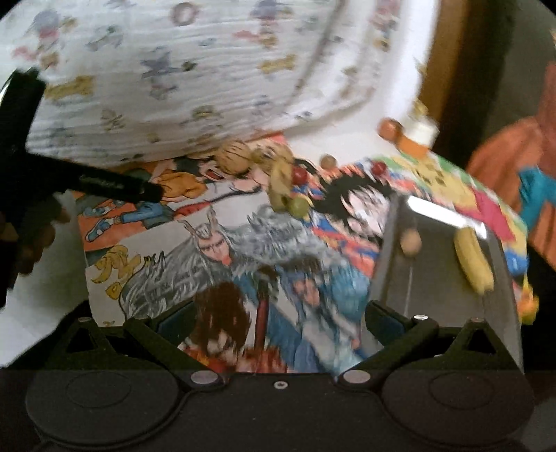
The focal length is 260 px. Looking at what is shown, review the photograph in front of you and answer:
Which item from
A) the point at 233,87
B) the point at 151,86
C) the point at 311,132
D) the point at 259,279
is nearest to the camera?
the point at 259,279

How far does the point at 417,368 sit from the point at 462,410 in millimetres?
19

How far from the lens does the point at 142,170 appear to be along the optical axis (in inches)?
13.41

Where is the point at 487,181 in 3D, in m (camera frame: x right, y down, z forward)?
(0.661, -0.189, 0.628)

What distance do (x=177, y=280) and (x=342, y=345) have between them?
0.15 m

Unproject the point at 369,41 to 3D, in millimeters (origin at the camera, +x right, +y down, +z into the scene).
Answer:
(180, -404, 392)

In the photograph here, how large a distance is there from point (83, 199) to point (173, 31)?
0.25 metres

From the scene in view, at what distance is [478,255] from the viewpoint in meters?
0.26

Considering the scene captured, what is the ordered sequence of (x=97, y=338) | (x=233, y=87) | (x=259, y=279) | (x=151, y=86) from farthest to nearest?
(x=233, y=87) → (x=151, y=86) → (x=259, y=279) → (x=97, y=338)

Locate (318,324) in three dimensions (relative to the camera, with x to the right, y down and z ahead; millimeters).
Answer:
(32, 72, 212)

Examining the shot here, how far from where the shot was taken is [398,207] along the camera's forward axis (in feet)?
1.19

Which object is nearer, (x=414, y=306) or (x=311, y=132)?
(x=414, y=306)

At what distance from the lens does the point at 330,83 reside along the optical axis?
423mm

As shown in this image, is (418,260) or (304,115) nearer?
(418,260)

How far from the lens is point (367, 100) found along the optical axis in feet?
1.80

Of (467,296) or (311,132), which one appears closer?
(467,296)

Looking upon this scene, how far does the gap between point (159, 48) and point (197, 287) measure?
0.29m

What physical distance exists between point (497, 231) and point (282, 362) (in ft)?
1.54

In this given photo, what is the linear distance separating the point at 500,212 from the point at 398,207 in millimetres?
323

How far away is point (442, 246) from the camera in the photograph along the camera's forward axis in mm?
313

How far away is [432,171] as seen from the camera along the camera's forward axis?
1.670 ft

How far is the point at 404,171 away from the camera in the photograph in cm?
47.1

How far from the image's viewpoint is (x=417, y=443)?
0.03m
